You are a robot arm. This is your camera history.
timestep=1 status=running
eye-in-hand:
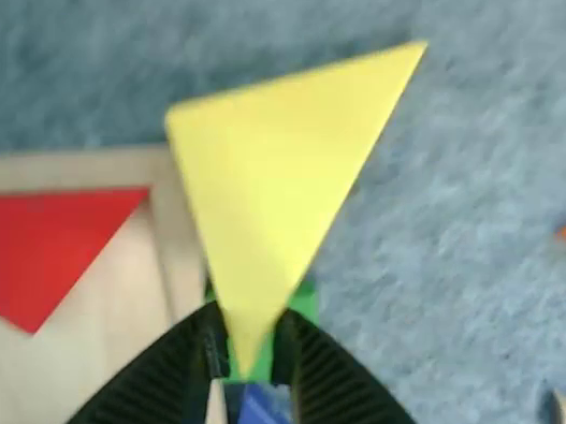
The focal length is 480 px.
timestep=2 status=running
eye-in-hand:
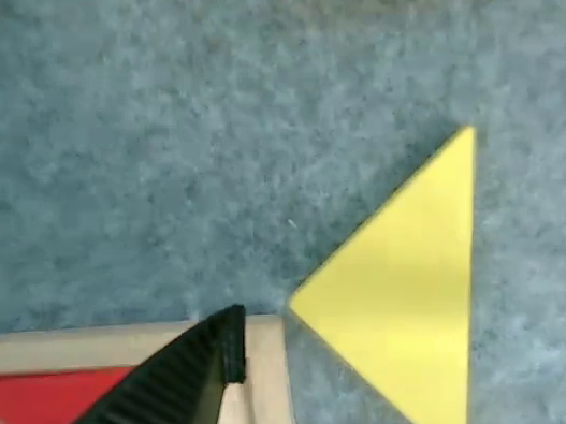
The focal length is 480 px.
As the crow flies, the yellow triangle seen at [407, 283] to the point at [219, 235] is 2.3 inches.
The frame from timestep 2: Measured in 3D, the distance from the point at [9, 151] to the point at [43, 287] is 1.7 inches.
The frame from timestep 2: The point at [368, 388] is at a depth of 5.9 inches.
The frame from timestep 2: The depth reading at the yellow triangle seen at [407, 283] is 5.5 inches.
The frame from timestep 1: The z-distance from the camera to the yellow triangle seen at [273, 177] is 4.8 inches.
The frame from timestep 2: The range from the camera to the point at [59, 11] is 5.7 inches.
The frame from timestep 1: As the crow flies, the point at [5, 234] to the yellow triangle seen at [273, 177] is 3.3 inches.
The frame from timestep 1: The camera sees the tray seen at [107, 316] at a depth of 6.5 inches.
